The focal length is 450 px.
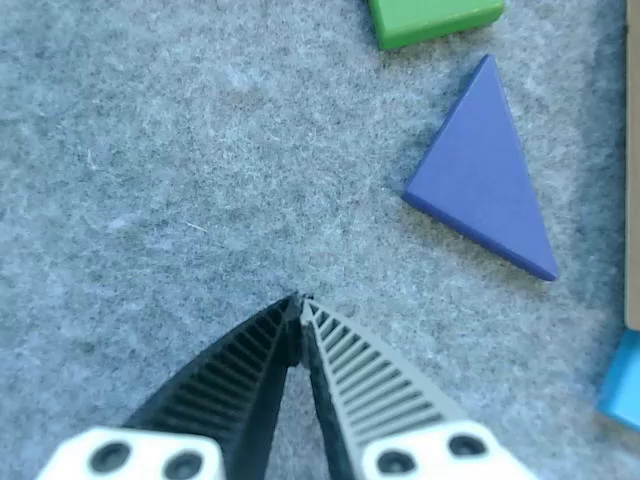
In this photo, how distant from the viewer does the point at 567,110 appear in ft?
0.428

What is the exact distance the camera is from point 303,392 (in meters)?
0.128

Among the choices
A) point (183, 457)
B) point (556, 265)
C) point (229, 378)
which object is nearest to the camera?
point (183, 457)

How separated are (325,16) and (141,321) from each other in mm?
106

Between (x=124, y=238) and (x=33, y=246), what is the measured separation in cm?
2.8

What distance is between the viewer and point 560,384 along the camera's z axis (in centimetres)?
12.5

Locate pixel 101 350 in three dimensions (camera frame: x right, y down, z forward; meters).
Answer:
(-0.065, 0.032, 0.133)

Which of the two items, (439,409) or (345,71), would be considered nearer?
(439,409)

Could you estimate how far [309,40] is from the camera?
0.136 meters

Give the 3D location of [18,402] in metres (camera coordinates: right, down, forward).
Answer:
(-0.090, 0.048, 0.134)

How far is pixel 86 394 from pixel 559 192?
14.9cm

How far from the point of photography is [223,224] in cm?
13.3

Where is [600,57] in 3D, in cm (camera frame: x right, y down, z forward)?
(8.1, -5.3, 13.1)

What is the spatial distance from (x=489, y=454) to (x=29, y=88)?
0.158 m

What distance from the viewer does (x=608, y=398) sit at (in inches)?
4.71

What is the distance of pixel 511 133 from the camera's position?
12.2cm

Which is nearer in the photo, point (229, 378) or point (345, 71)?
point (229, 378)

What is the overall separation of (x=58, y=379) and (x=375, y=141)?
117 millimetres

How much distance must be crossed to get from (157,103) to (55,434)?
10.2cm

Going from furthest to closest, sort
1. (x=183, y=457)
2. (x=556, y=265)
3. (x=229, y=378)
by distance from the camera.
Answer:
(x=556, y=265) → (x=229, y=378) → (x=183, y=457)

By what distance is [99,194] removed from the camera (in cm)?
13.6

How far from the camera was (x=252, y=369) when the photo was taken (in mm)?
98

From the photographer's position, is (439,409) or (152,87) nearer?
(439,409)
